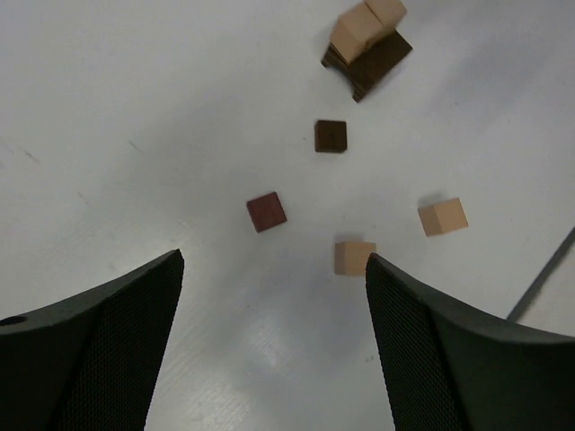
If the dark brown block @ [266, 211] is tapped gently on its right side as the camera sees it, so it shifts a bit, are the tan cube @ [444, 217] and the dark brown block @ [266, 211] closer together or further apart afterwards?
Further apart.
Is there more horizontal room between the tan cube @ [444, 217] and the left edge of the photo than between it and the right edge?
Yes.
